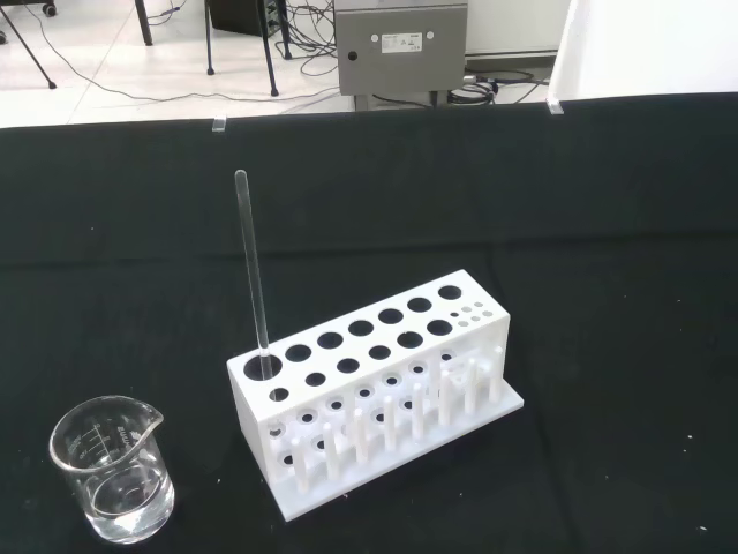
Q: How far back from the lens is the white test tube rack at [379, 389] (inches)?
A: approx. 22.7in
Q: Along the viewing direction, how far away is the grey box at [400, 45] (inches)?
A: approx. 88.3in
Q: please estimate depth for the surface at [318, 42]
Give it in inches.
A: approx. 112.3in
